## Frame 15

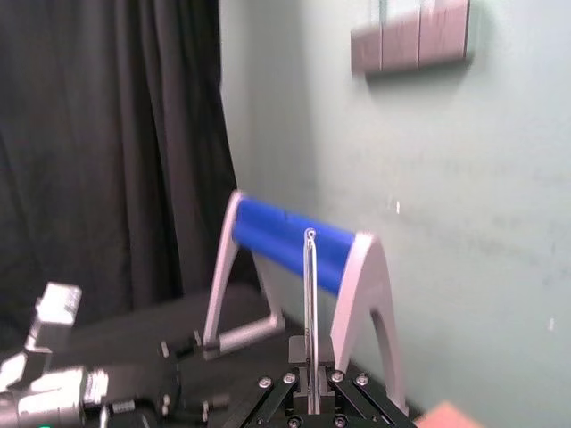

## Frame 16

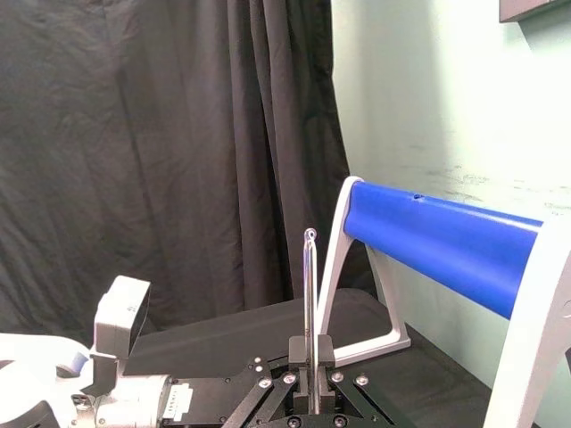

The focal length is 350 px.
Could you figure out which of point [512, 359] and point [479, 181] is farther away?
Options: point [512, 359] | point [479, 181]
point [479, 181]
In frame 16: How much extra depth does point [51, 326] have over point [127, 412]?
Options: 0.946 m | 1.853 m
0.946 m
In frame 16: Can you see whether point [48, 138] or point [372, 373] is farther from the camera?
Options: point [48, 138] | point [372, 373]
point [48, 138]
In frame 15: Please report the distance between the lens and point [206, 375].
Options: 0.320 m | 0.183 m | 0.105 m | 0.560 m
0.560 m
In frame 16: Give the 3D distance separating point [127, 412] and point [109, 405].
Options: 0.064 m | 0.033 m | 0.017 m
0.017 m
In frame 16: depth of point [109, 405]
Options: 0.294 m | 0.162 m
0.294 m
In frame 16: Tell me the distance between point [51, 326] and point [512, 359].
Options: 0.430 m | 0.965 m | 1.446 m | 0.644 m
1.446 m
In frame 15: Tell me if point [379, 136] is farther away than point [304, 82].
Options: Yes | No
No
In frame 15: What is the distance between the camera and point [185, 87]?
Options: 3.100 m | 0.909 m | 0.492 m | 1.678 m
0.909 m
